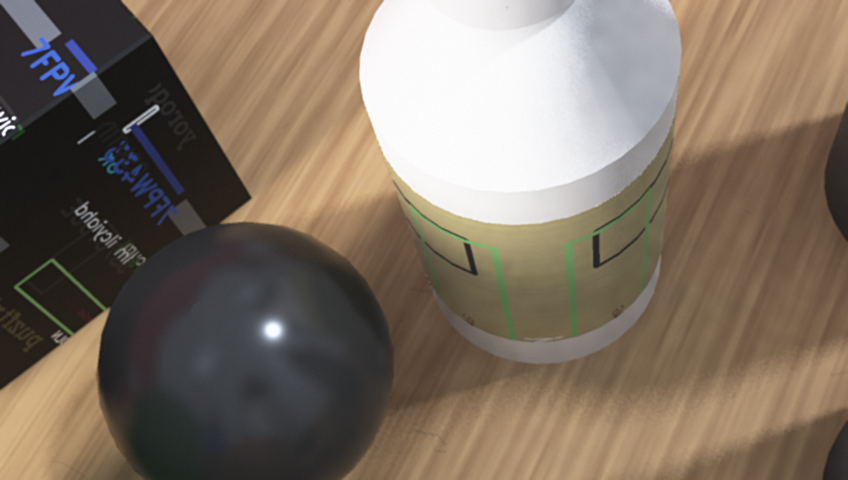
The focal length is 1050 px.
Q: Calculate the distance from the ball near <245, 359> to the point at <225, 177>.
A: 9.0 cm
Q: What's the camera's distance to the ball near <245, 359>?
A: 20.9 cm
Q: is the point at <602, 301> behind the point at <727, 102> depth-wise
(yes/no)
A: No
